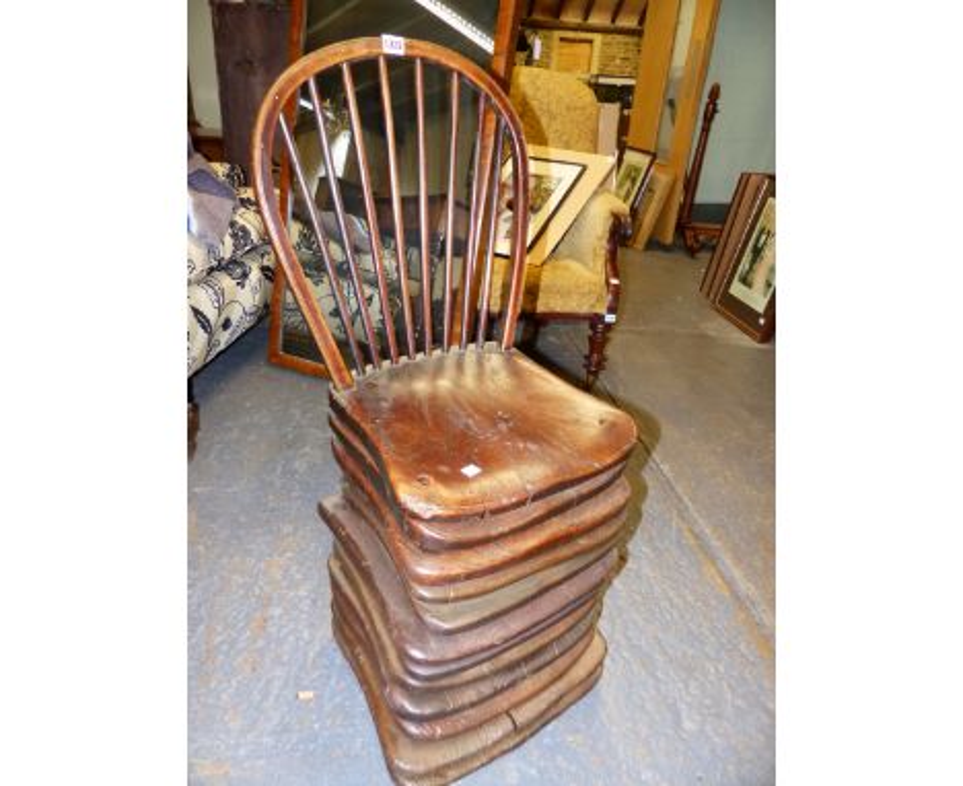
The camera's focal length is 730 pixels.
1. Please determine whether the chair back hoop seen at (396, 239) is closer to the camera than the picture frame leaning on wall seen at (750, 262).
Yep
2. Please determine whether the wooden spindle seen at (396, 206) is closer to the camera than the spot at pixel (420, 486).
Nope
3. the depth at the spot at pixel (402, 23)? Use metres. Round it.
The spot at pixel (402, 23) sits about 1.77 metres away.
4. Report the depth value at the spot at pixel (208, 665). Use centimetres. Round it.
I'd estimate 119 centimetres.
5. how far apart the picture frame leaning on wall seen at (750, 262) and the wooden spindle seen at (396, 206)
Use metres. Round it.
Around 2.19 metres.
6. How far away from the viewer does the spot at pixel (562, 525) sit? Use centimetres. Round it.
Depth: 94 centimetres.
